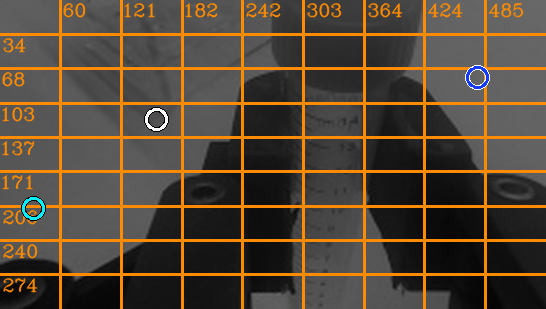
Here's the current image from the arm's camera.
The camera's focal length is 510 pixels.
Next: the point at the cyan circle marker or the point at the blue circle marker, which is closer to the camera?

the point at the cyan circle marker

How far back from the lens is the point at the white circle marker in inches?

9.7 inches

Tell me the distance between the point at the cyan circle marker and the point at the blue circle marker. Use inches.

8.7 inches

